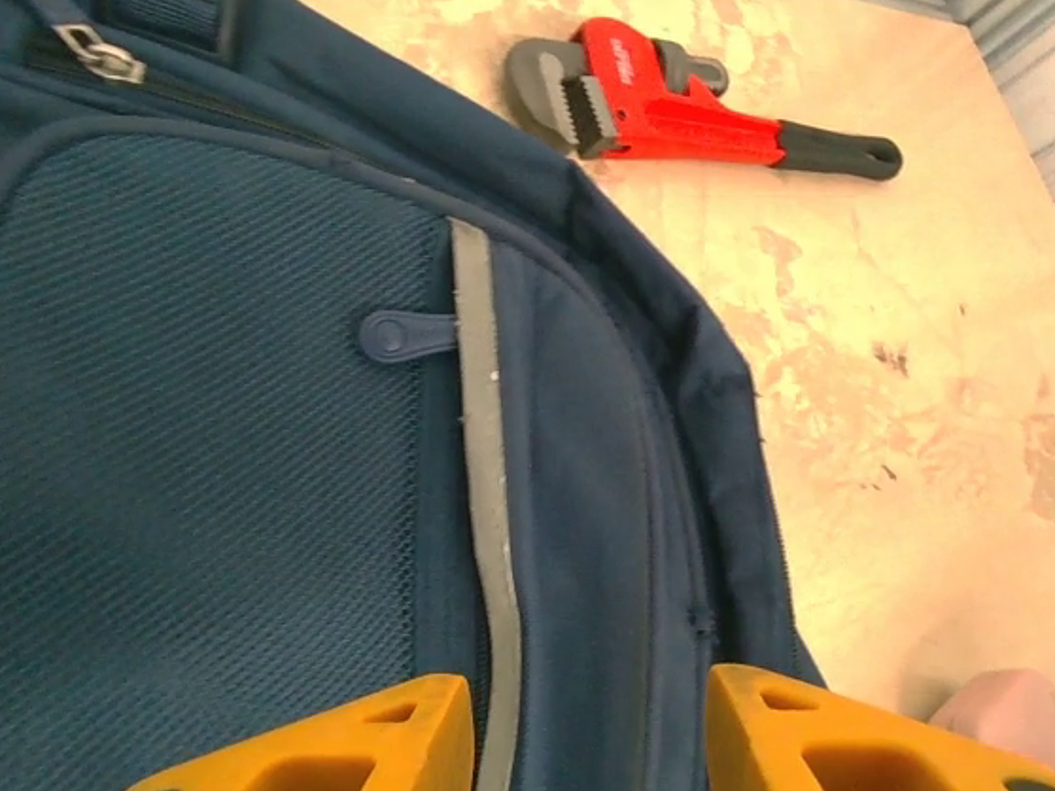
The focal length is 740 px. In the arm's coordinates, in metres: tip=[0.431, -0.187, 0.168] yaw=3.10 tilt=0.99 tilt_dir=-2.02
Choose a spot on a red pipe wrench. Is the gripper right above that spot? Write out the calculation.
Red pipe wrench: at (679, 116)
Where the gripper would land: (394, 735)
Offset right in the picture ≈ 0.121 m
Offset up in the picture ≈ 0.280 m
Picture right, in the arm's axes = (cos(yaw), sin(yaw)) = (cos(3.10), sin(3.10)) = (-0.999, 0.042)
Picture up, in the arm's axes = (-sin(yaw), cos(yaw)) = (-0.042, -0.999)
Move = offset right × picture right + offset up × picture up = 0.121 × (-0.999, 0.042) + 0.280 × (-0.042, -0.999) = (-0.133, -0.275) m
Target = tip + move = (0.431, -0.187) + (-0.133, -0.275) = (0.298, -0.462) m
Distance to move = √((-0.133)² + (-0.275)²) = 0.305 m
Lined up (within 0.02 m)? 0.305 ≥ 0.02, so no
